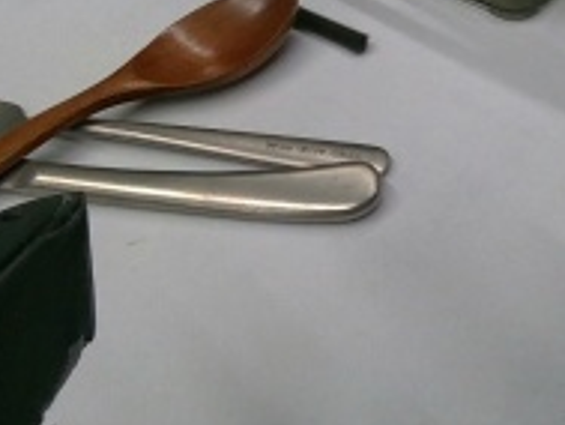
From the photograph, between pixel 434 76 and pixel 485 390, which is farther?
pixel 434 76

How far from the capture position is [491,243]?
170 mm

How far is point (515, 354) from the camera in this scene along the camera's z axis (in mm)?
150

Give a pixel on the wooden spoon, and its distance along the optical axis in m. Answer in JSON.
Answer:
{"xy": [52, 124], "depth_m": 0.211}

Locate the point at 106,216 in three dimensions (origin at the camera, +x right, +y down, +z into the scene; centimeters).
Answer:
(-5.2, 0.1, 19.9)

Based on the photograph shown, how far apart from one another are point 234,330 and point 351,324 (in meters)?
0.029

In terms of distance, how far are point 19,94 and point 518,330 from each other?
19.4 cm

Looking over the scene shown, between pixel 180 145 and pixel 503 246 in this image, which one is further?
pixel 180 145

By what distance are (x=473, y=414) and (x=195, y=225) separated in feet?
0.300

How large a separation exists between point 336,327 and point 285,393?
0.066ft

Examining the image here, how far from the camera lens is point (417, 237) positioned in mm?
175

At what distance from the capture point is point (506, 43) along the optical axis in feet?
0.723

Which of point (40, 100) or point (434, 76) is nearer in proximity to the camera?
point (434, 76)

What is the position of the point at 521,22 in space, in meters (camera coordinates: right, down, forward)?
(0.087, -0.069, 0.226)

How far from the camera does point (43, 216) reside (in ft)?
0.259

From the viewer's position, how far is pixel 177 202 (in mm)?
193

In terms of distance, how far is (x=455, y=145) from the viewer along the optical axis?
194 millimetres

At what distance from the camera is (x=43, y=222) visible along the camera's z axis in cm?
7.7
